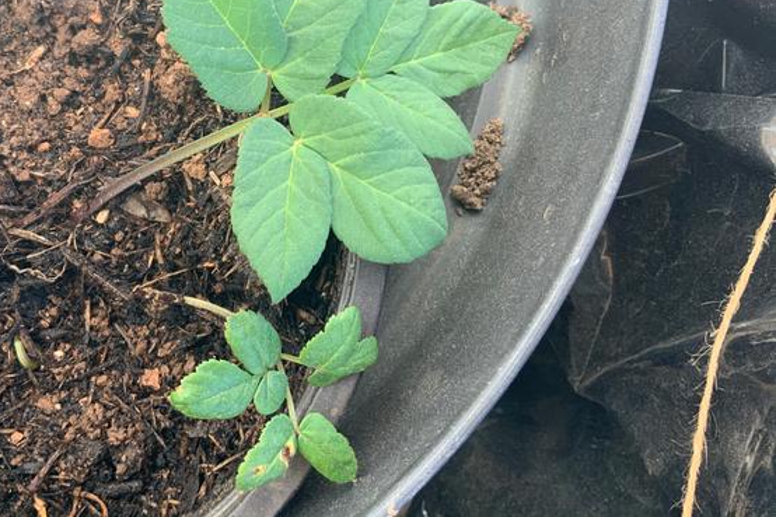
- Need depth of the green stem at <189, 152> from the camera. Answer in inches. Roughly is fine.
- About 13 inches
- Estimate depth: the leaf midrib at <222, 11>. Answer in inches. Roughly is fine.
- About 12 inches
- I'm wondering how far the leaf midrib at <222, 11> is from the green stem at <189, 152>. Answer in inches. Roughly is fine.
- About 2 inches
